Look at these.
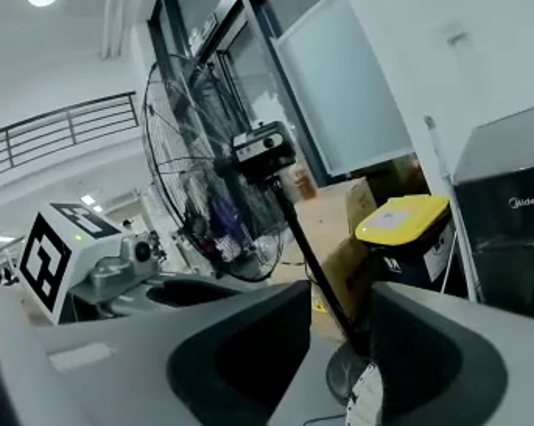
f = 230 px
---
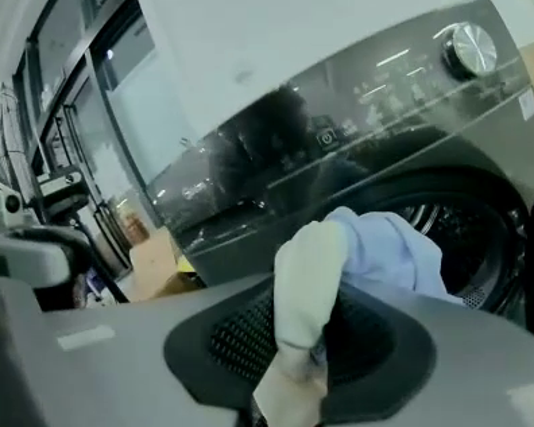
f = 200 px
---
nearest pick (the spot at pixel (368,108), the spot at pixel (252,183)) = The spot at pixel (368,108).
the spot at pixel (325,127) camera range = 0.6 ft.
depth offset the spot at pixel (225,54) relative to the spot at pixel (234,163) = 1.9 ft.
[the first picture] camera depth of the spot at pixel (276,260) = 4.8 ft.
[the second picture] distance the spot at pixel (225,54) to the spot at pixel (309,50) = 1.4 ft.
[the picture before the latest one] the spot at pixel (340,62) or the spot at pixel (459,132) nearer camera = The spot at pixel (459,132).
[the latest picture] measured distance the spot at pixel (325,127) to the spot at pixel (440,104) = 0.4 ft.
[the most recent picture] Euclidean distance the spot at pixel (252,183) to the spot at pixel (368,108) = 0.5 ft.
